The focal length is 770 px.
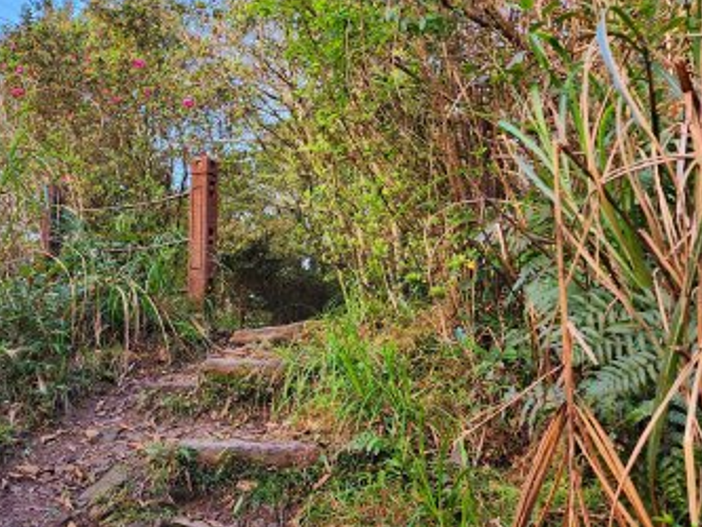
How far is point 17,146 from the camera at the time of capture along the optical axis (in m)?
3.65

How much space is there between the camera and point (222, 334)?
14.3 feet

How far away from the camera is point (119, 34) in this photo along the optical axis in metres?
5.52

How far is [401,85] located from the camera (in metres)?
2.94

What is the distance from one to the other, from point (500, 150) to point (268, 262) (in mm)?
2604

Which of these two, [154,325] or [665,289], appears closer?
[665,289]

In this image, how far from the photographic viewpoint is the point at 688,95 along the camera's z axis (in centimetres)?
130

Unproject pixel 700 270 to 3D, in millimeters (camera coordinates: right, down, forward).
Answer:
(571, 7, 1358)

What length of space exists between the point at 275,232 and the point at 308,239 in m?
0.41

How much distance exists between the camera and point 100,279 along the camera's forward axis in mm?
3918

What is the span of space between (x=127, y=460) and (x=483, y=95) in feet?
6.28

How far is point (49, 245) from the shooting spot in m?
4.16

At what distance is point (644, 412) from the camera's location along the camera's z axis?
1.60m

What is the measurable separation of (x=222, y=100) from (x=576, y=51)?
3.30 m

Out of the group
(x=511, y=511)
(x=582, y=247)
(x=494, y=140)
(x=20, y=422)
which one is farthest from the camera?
(x=20, y=422)

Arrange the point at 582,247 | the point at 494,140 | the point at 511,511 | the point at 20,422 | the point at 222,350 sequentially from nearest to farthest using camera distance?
1. the point at 582,247
2. the point at 511,511
3. the point at 494,140
4. the point at 20,422
5. the point at 222,350

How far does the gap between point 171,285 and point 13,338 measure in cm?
114

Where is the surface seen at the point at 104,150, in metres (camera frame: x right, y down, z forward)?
(-1.79, -0.82, 5.37)

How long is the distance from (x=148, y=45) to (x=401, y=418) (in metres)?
4.05

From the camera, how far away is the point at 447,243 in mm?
2811

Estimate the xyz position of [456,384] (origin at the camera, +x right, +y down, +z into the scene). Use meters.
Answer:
(0.34, 0.40, 2.69)

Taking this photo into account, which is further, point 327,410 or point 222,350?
point 222,350

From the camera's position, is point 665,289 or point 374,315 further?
point 374,315
